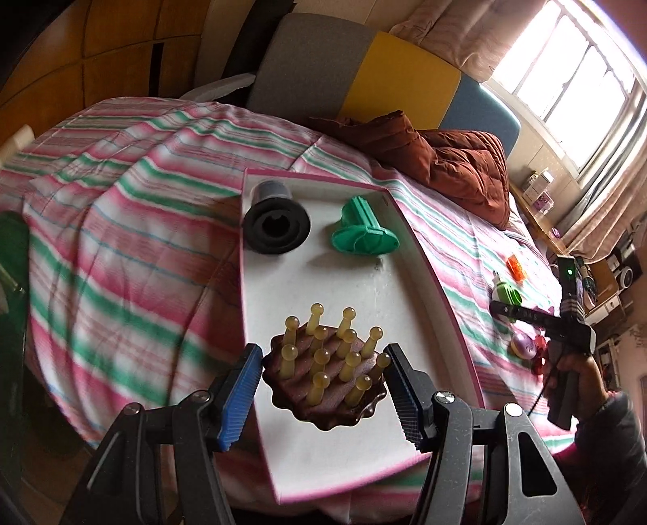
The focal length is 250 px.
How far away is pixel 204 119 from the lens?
0.347 m

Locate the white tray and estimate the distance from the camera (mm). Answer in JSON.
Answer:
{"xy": [351, 290], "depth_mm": 230}

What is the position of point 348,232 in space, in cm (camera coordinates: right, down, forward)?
(2.6, -4.6, 22.8)

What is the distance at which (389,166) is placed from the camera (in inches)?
16.58

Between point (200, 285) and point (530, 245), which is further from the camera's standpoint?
point (530, 245)

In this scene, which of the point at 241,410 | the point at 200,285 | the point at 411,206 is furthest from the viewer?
the point at 411,206

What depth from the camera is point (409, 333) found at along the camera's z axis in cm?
22.3

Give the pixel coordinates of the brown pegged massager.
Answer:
(328, 376)

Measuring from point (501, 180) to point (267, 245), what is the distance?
652mm

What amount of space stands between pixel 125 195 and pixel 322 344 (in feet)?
0.930

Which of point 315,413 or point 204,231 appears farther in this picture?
point 204,231

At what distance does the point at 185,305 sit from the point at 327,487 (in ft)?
0.553

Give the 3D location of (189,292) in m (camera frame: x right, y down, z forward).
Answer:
(-0.108, 0.009, 0.183)

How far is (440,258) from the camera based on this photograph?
32.2 cm

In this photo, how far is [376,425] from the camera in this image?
16.5cm

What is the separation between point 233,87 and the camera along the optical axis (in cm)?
62.4

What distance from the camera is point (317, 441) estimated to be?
0.148 meters

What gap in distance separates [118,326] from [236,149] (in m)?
0.291

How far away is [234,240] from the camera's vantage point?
226 mm
